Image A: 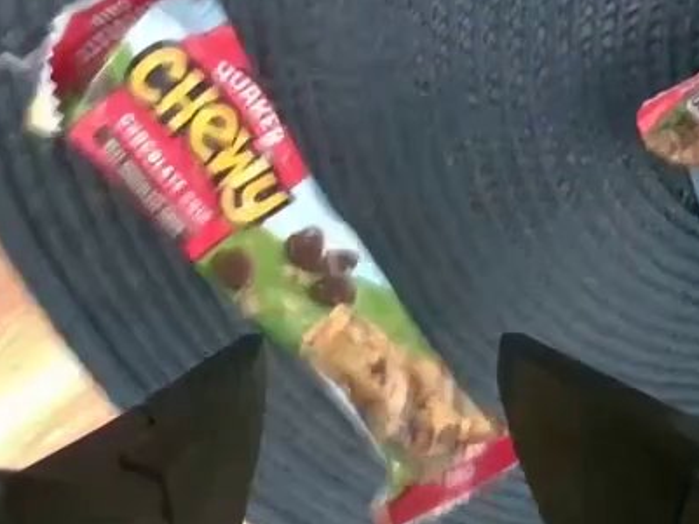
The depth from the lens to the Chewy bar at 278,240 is 101 millimetres.
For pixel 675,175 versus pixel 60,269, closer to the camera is pixel 60,269.
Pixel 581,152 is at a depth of 127 millimetres.
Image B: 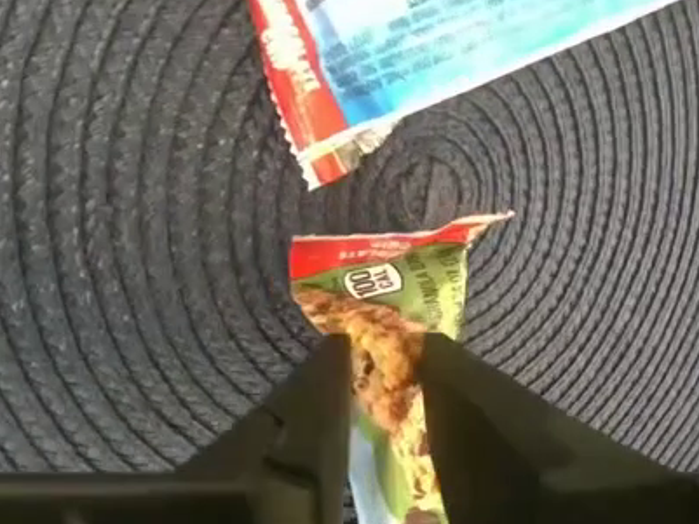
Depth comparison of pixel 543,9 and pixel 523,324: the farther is pixel 523,324.
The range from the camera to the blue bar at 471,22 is 105 millimetres.
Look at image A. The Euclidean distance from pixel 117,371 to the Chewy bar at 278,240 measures 54 millimetres.
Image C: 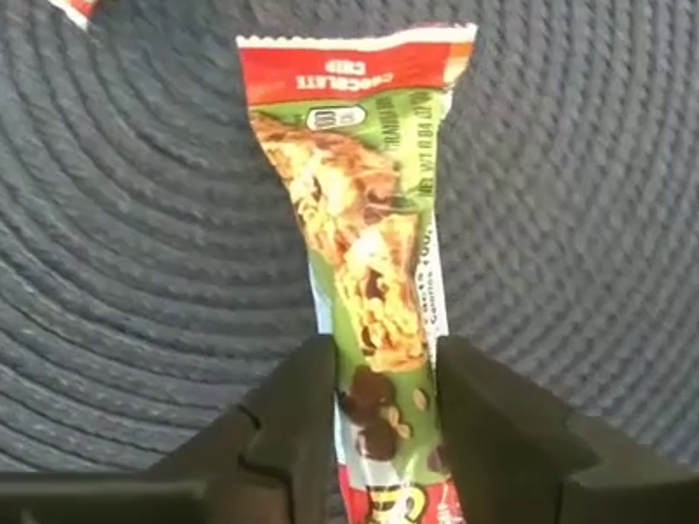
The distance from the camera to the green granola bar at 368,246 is 100 millimetres.
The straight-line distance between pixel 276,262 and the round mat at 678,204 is 95 millimetres.
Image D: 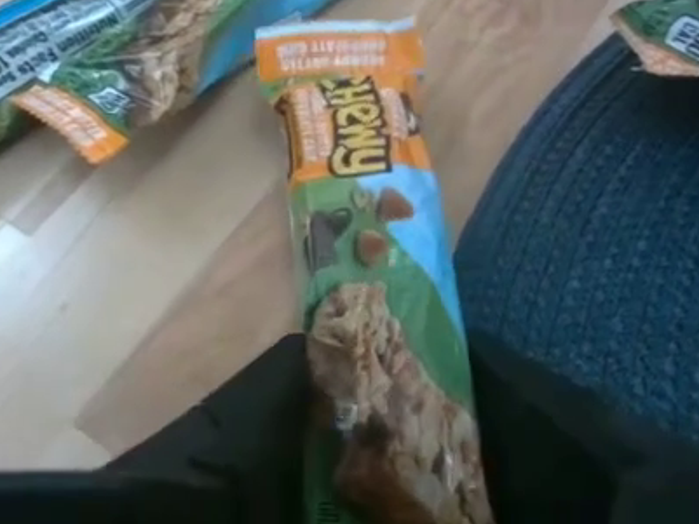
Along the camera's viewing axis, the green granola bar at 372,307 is 99 millimetres out.
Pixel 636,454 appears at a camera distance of 63 millimetres.
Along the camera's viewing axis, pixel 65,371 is 120 millimetres out.
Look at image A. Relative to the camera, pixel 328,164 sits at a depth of 117 millimetres.
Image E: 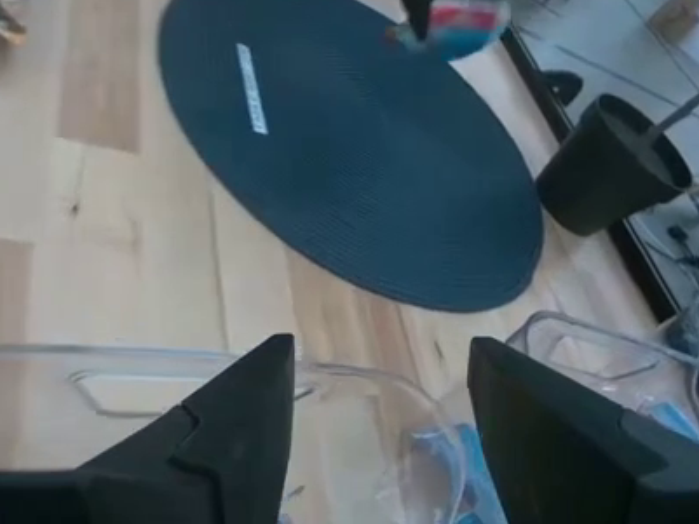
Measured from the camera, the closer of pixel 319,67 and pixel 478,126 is pixel 319,67.
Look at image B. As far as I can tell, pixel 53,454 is 106 millimetres from the camera.
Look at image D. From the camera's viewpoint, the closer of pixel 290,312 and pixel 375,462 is pixel 375,462.
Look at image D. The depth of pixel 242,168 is 142 millimetres.
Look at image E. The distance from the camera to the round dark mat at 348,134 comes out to 453 millimetres.
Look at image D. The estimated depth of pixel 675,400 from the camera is 106 millimetres.
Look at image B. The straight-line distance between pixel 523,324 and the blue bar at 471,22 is 76 millimetres.
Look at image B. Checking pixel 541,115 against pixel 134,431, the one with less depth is pixel 134,431.
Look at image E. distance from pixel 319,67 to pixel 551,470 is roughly 460 millimetres
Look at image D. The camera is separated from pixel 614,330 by 113 millimetres.
